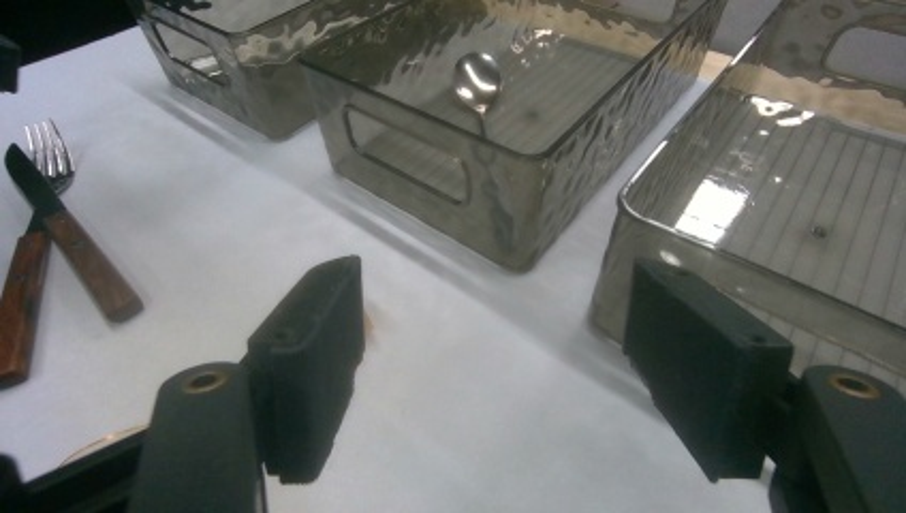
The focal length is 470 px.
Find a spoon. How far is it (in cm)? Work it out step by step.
Location: (477, 73)
Endpoints: (458, 94), (496, 94)
Size in pixels = 496 - 458 = 38 px
Real size ≈ 2.8 cm
Depth = focal length · real size / size in pixels = 470 · 2.8 / 38 = 34.6 cm
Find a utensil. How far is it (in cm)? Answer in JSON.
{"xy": [24, 287], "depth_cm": 23.6}
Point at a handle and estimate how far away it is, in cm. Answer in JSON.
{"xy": [114, 296], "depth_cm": 23.1}
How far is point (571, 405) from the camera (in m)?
0.197
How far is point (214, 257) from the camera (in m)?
0.257
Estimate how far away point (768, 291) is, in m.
0.146
